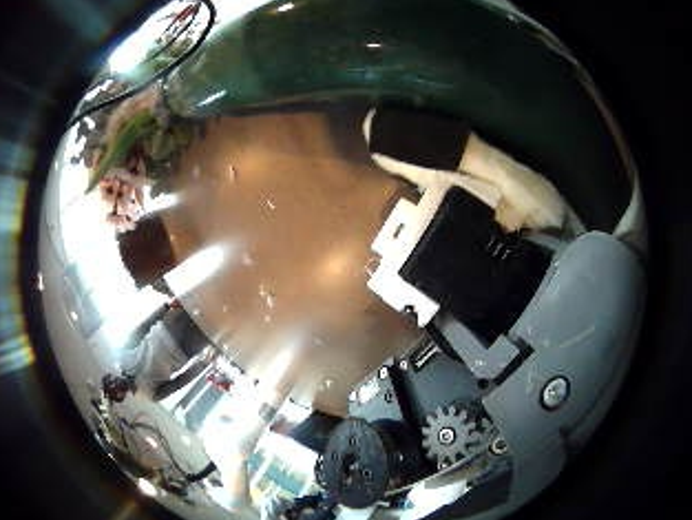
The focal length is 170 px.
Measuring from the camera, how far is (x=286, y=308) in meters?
0.114

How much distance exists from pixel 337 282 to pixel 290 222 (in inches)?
1.48

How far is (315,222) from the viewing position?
2.86 inches

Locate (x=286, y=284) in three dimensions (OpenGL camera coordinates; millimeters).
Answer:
(-37, -15, -100)

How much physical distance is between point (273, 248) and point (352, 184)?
0.058 meters

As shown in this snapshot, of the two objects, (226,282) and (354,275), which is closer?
(354,275)

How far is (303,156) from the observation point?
0.196 ft

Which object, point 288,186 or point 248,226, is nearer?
point 288,186

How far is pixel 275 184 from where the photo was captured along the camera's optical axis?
71 millimetres

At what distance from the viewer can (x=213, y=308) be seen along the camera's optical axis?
20.0 centimetres

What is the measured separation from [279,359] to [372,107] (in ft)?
0.780

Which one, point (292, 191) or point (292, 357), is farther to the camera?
point (292, 357)

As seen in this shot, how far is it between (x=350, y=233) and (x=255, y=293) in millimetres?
98

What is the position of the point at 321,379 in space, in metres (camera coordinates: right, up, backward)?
(-0.026, -0.133, -0.161)

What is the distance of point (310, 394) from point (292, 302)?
22.0 cm

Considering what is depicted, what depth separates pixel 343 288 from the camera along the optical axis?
0.278ft

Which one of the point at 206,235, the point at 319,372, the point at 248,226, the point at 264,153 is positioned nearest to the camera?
the point at 264,153

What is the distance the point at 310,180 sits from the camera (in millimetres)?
64

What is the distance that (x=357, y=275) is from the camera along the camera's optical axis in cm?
7.8

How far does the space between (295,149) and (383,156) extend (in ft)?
0.121

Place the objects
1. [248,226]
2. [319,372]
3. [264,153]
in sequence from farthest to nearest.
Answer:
[319,372] > [248,226] > [264,153]

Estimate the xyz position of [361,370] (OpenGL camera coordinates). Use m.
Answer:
(0.013, -0.089, -0.120)

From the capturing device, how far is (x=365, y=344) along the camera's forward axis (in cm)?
10.0
